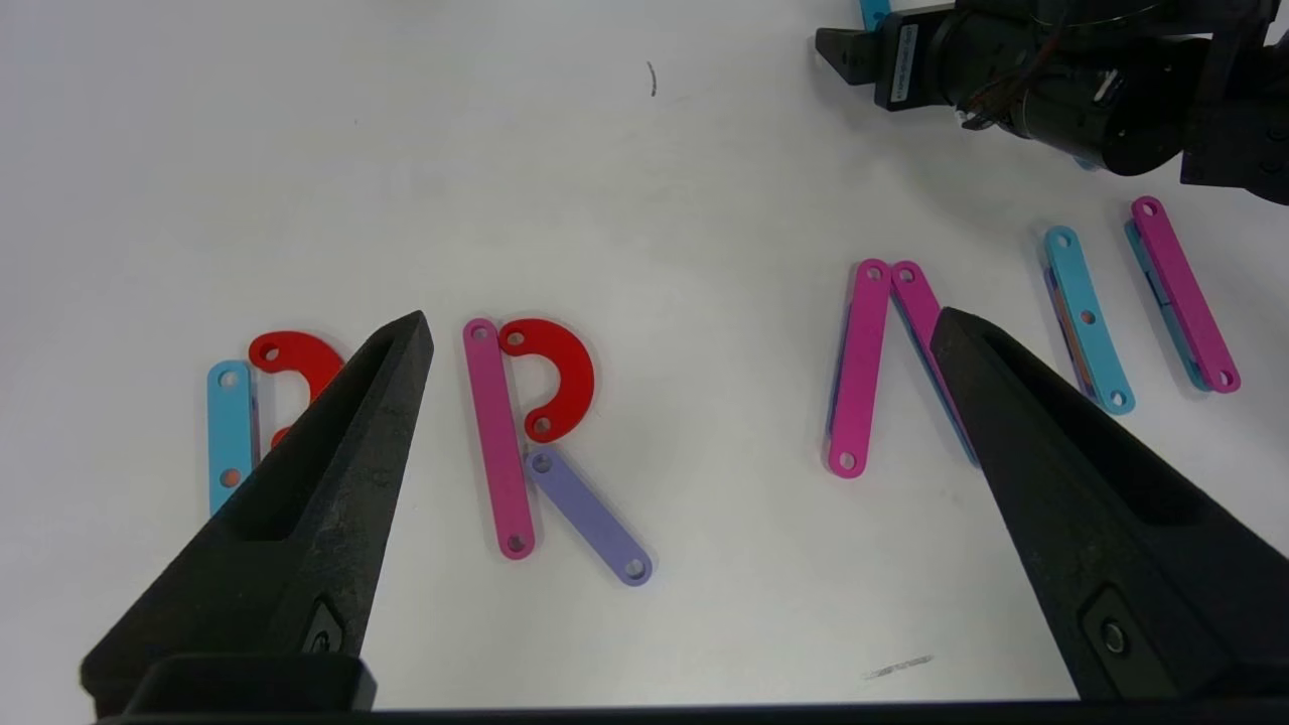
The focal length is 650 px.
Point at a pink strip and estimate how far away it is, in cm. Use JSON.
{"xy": [497, 439], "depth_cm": 34.0}
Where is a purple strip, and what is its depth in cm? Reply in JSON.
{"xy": [590, 517], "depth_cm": 33.3}
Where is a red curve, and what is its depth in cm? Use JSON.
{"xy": [564, 374], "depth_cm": 35.9}
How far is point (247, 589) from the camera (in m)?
0.068
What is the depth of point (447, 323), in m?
0.364
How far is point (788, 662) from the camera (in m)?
0.324
